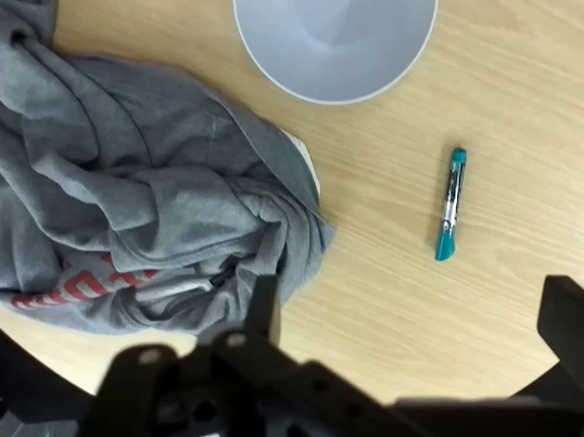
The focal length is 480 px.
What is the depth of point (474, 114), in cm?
49.4
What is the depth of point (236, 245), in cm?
51.6
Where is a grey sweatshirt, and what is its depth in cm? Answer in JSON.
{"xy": [125, 192], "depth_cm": 46.2}
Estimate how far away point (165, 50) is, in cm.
49.0
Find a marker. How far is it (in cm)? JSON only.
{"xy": [459, 156], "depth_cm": 50.6}
